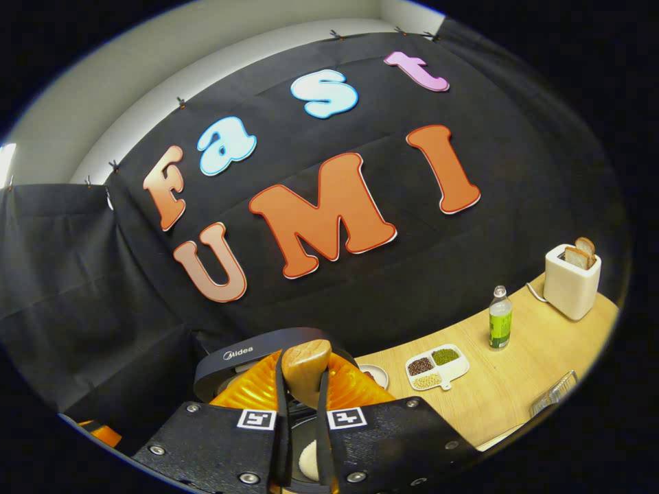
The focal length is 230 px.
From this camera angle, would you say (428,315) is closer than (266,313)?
Yes

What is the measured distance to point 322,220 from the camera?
627mm

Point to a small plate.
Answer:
(376, 374)

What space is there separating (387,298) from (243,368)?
558mm

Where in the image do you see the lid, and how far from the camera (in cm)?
(241, 357), 18.6 cm

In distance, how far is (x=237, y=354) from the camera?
192mm

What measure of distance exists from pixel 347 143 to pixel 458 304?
0.68 m

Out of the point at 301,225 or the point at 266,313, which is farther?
the point at 266,313

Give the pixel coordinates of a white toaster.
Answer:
(571, 281)

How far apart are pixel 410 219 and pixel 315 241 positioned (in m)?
0.29

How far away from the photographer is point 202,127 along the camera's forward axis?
612 millimetres

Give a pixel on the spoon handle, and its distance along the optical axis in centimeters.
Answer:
(307, 374), 10.2 centimeters

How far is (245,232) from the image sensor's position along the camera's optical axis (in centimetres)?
66.6

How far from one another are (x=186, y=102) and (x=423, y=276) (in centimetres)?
119.5

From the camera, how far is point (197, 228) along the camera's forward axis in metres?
0.69

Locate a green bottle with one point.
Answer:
(500, 319)

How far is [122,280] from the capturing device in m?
0.62

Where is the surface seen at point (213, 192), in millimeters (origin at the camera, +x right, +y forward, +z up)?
(-386, 654, 215)

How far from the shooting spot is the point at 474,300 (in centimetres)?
63.6

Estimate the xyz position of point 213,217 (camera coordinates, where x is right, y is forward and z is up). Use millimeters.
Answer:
(-393, 670, 119)

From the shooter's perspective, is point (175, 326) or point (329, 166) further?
point (175, 326)

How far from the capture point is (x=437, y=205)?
1.956ft

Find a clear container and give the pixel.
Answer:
[554, 394]
